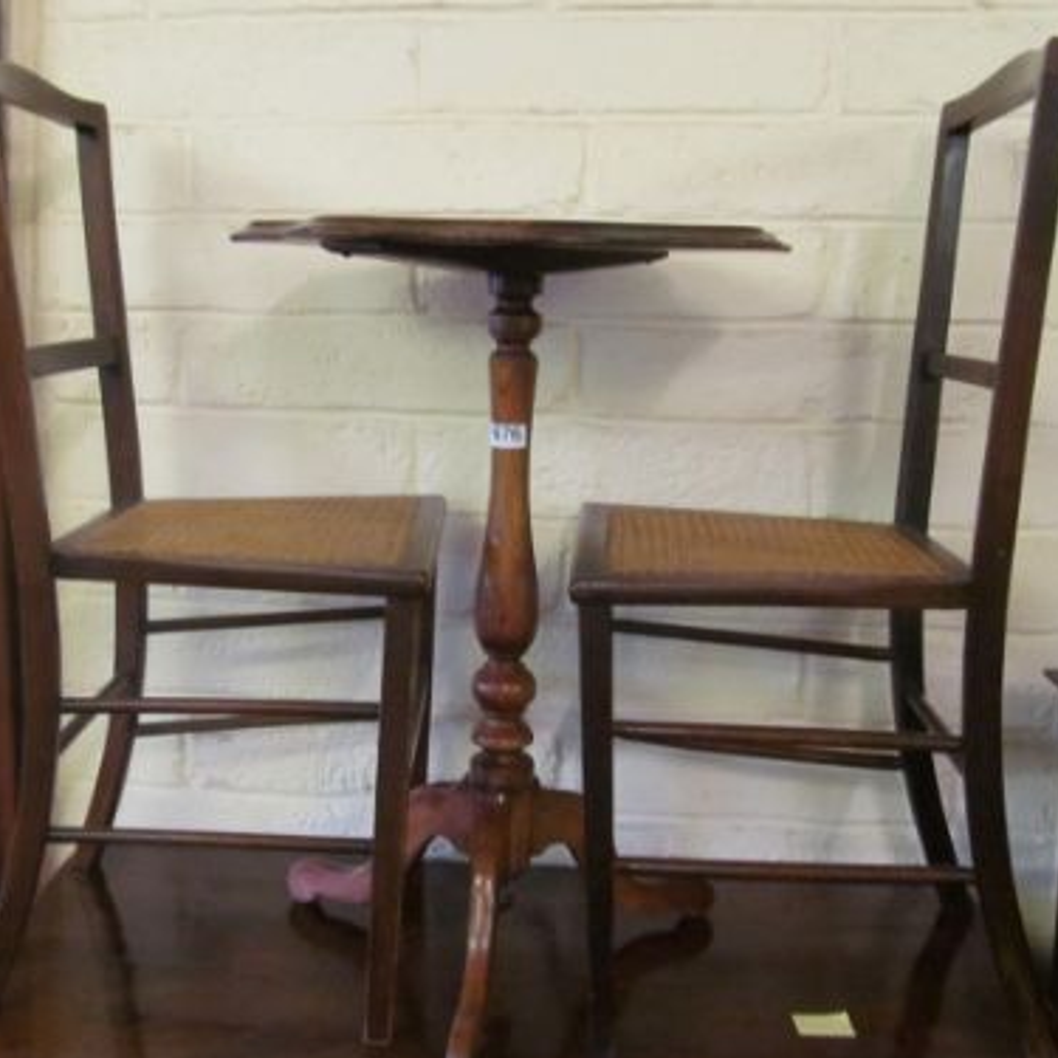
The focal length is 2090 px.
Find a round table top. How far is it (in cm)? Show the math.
Pixel: (514, 238)
Edges: (232, 238), (785, 249)
Span in pixels = sqrt((785 - 232)^2 + (249 - 238)^2) = 553 px
Actual span: about 46.1 cm
Depth = focal length * actual span / span in pixels = 2090 * 46.1 / 553 = 174.2 cm
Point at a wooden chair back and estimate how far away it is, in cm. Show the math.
Pixel: (1019, 303)
Edges: (974, 585), (1025, 55)
Span in pixels = sqrt((1025 - 974)^2 + (585 - 55)^2) = 532 px
Actual span: about 46.2 cm
Depth = focal length * actual span / span in pixels = 2090 * 46.2 / 532 = 181.5 cm
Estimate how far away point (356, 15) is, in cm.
214.2
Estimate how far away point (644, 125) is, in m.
2.14
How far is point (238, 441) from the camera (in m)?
2.24
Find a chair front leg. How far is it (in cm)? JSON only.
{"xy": [596, 819], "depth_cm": 183.4}
